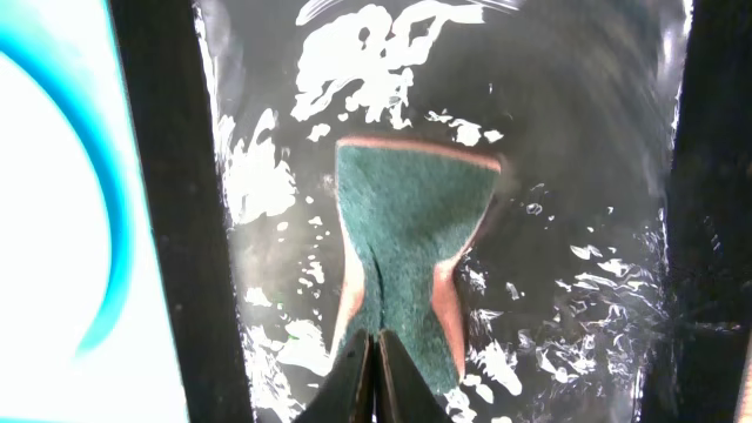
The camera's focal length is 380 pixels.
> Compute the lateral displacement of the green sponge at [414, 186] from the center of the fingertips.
1.5 cm to the right
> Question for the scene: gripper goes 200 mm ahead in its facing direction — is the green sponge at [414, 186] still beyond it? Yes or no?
no
